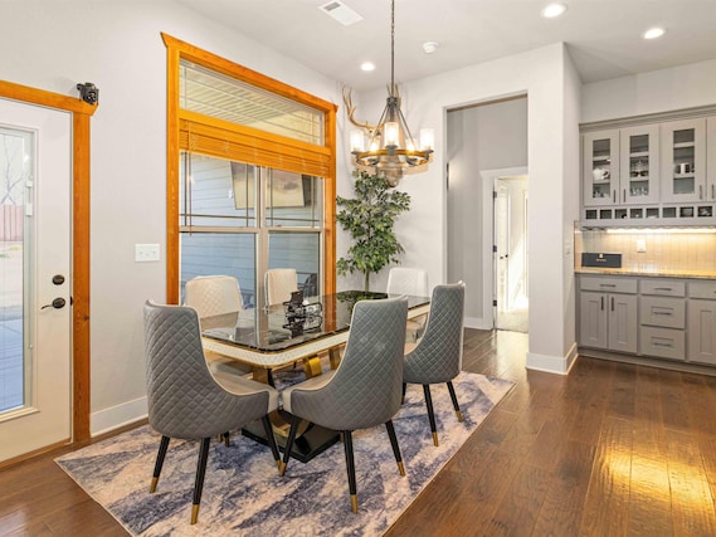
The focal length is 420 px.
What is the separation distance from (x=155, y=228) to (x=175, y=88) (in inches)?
41.8

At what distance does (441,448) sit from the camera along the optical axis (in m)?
2.54

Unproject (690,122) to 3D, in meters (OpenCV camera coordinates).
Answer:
(3.34, -1.47, 4.26)

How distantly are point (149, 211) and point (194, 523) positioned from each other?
6.86 ft

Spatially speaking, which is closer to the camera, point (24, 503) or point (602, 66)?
point (24, 503)

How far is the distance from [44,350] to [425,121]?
13.4ft

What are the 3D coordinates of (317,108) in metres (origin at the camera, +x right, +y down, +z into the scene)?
(-0.44, -1.75, 4.62)

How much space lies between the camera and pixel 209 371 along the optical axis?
6.18 ft

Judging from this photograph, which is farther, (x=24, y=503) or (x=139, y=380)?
(x=139, y=380)

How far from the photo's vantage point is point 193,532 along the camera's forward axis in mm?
1791

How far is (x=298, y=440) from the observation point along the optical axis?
252 centimetres

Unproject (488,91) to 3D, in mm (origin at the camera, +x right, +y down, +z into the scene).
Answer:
(1337, -1811, 4314)

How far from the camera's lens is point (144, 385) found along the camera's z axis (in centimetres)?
307

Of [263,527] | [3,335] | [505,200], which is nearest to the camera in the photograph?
[263,527]

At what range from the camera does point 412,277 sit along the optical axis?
3.97 metres

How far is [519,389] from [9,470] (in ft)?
11.6

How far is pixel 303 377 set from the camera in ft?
12.4

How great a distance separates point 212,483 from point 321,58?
3.83 metres

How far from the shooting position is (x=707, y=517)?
75.5 inches

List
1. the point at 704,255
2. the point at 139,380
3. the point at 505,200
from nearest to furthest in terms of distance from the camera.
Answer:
the point at 139,380, the point at 704,255, the point at 505,200

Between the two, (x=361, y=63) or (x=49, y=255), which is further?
(x=361, y=63)

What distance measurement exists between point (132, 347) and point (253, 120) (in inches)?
88.3

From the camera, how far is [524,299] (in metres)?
7.56
